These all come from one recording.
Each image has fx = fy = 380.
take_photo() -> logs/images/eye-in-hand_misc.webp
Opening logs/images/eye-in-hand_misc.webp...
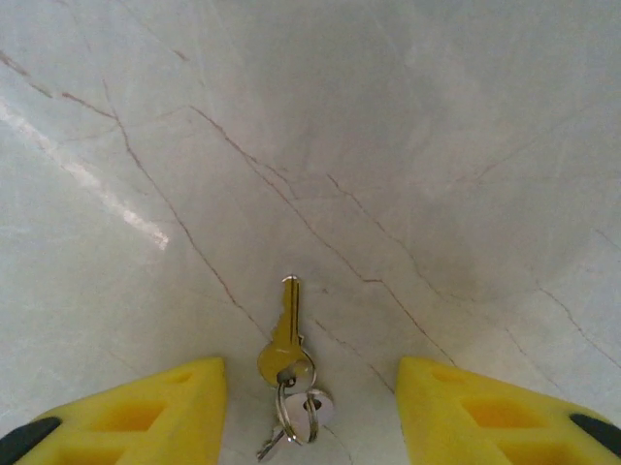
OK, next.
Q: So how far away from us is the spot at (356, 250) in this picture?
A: 8 cm
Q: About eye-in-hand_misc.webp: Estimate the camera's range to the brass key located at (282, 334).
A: 9 cm
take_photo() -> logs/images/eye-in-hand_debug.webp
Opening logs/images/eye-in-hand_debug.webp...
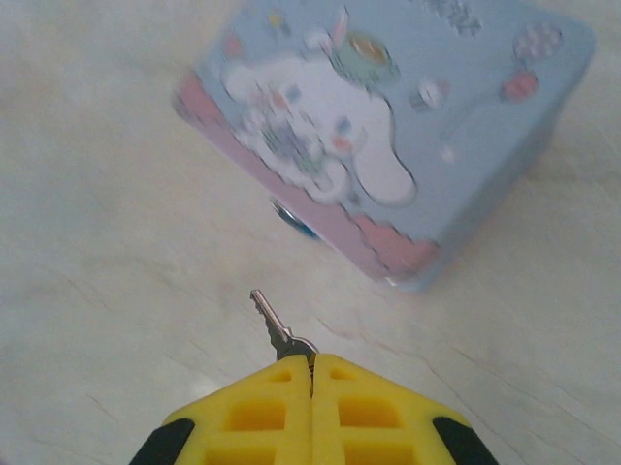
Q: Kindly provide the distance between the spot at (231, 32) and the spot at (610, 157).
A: 22 cm
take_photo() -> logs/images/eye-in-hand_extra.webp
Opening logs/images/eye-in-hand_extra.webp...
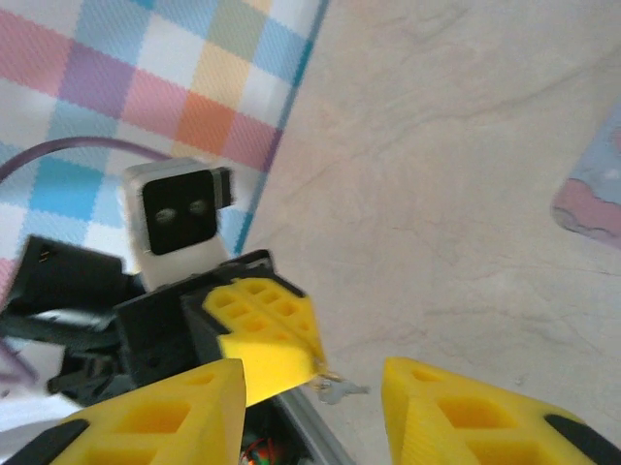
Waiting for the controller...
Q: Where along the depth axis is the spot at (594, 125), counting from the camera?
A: 27 cm
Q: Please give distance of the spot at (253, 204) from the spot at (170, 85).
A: 26 cm
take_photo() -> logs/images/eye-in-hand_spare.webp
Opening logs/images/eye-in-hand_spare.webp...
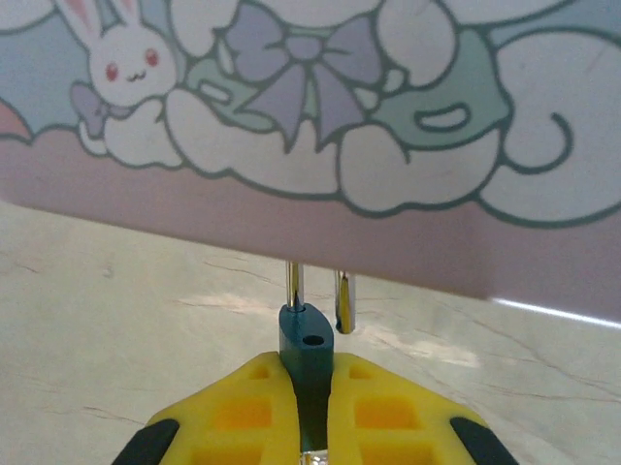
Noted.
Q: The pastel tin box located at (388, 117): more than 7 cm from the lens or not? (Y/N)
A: N
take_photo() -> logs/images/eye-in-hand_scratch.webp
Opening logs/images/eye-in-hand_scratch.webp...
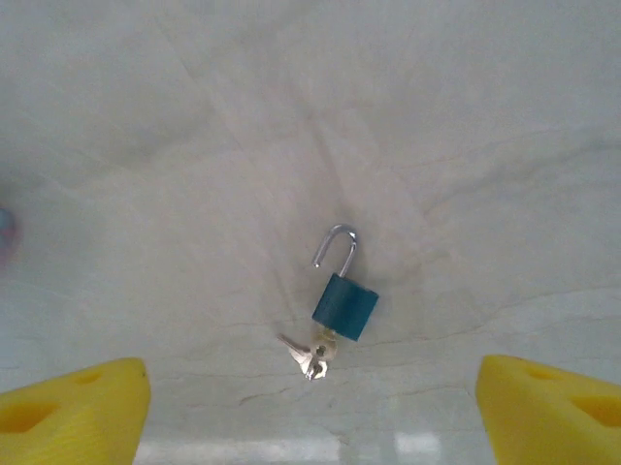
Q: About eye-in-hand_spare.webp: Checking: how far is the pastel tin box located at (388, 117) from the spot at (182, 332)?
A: 13 cm
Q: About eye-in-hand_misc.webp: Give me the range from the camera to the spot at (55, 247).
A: 8 cm
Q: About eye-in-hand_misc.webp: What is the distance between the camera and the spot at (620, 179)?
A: 7 cm
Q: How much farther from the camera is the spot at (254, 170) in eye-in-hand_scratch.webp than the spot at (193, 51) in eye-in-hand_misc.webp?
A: 13 cm
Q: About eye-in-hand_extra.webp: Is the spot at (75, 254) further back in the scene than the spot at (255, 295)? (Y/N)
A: Y
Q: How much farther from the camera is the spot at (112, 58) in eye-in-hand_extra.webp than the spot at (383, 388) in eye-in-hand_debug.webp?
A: 51 cm
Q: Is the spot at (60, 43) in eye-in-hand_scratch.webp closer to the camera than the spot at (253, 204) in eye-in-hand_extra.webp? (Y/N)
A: Y
